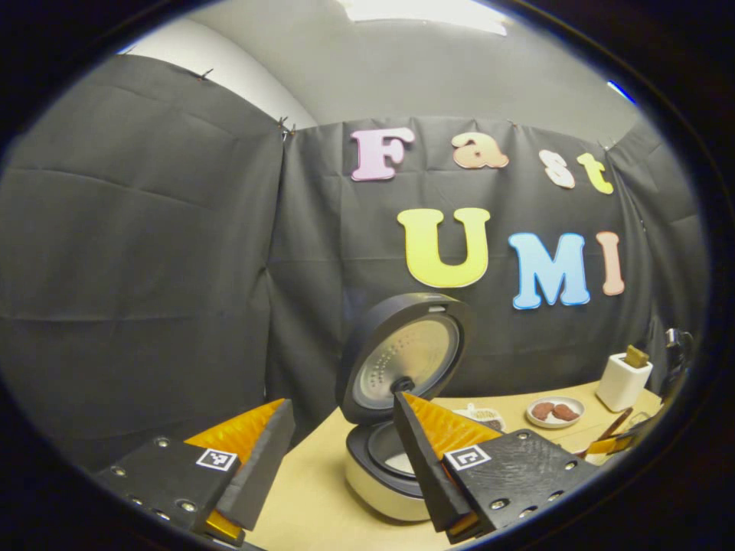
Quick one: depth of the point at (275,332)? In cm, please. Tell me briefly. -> Close to 97.3 cm.
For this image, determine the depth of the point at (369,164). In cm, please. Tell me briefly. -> Estimated at 103.3 cm.
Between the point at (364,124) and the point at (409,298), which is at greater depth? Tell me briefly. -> The more distant is the point at (364,124).
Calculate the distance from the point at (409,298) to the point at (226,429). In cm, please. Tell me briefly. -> 28.8 cm
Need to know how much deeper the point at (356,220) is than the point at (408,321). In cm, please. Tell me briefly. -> The point at (356,220) is 66.9 cm farther back.
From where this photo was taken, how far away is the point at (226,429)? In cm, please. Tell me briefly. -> 8.9 cm from the camera.
